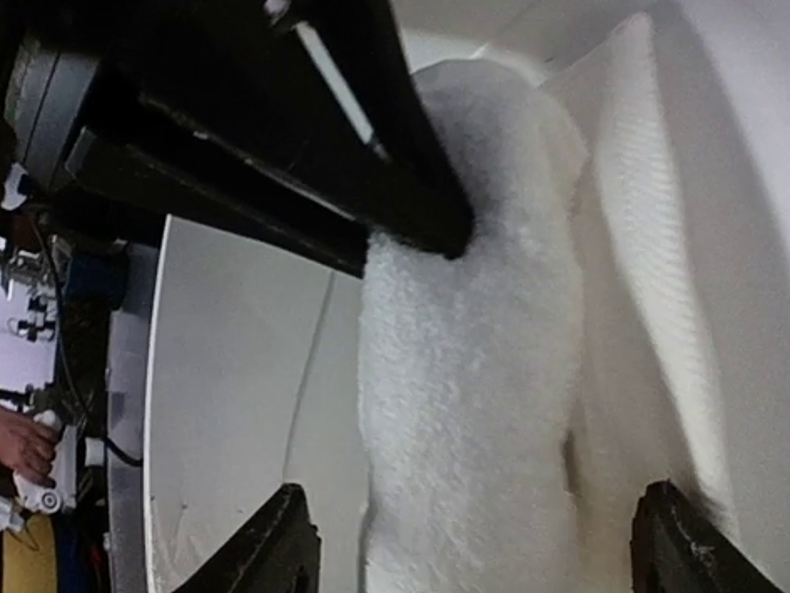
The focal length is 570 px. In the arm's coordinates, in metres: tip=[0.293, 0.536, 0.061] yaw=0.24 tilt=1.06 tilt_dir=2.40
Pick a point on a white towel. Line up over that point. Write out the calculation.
White towel: pixel (468, 339)
Where the gripper would land: (476, 515)
Offset right in the picture ≈ 0.003 m
Offset up in the picture ≈ 0.032 m
Picture right, in the arm's axes = (cos(yaw), sin(yaw)) = (cos(0.24), sin(0.24)) = (0.971, 0.238)
Picture up, in the arm's axes = (-sin(yaw), cos(yaw)) = (-0.238, 0.971)
Move = offset right * picture right + offset up * picture up = 0.003 * (0.971, 0.238) + 0.032 * (-0.238, 0.971) = (-0.005, 0.032) m
Target = tip + move = (0.293, 0.536) + (-0.005, 0.032) = (0.288, 0.568) m
Length of the move = sqrt((-0.005)^2 + 0.032^2) = 0.032 m
Already lined up (within 0.02 m)? 0.032 >= 0.02, so no
